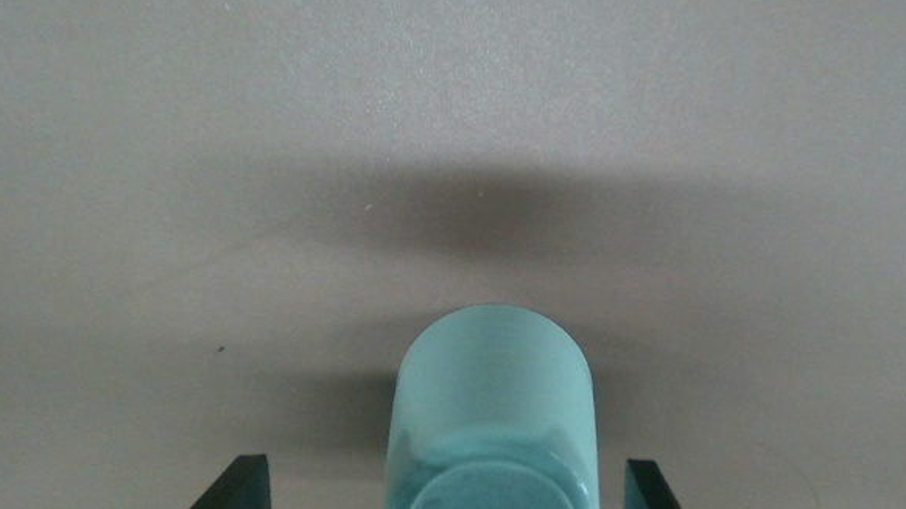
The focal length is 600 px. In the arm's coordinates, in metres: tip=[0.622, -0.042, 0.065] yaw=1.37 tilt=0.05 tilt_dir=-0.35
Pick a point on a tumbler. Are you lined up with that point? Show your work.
Tumbler: at (489, 487)
Spot straight below the gripper: (453, 473)
Error right in the picture ≈ 0.010 m
Error up in the picture ≈ 0.006 m, after correcting for the viewing angle (in raw pixels, the point is below the landing spot)
Picture right, in the arm's axes = (cos(yaw), sin(yaw)) = (cos(1.37), sin(1.37)) = (0.199, 0.980)
Picture up, in the arm's axes = (-sin(yaw), cos(yaw)) = (-0.980, 0.199)
Move = error right · picture right + error up · picture up = 0.010 · (0.199, 0.980) + 0.006 · (-0.980, 0.199) = (-0.004, 0.011) m
New position = tip + move = (0.622, -0.042) + (-0.004, 0.011) = (0.618, -0.031) m
Distance to move = √((-0.004)² + 0.011²) = 0.012 m
Lined up (within 0.02 m)? 0.012 < 0.02, so yes
